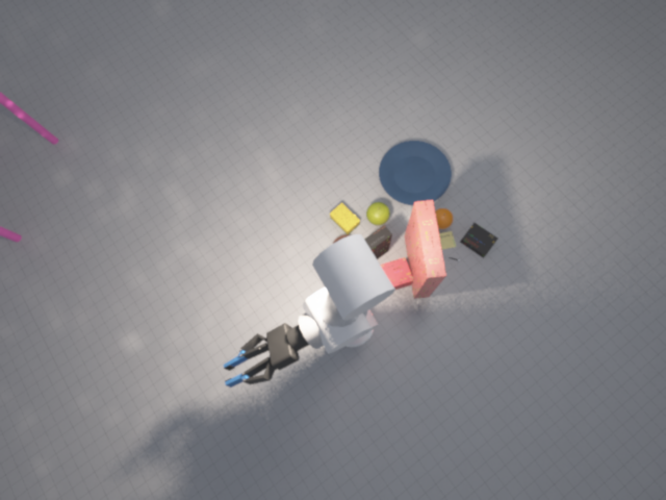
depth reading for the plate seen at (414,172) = 147 centimeters.
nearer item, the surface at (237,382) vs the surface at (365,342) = The surface at (237,382).
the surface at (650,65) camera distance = 155 centimeters.
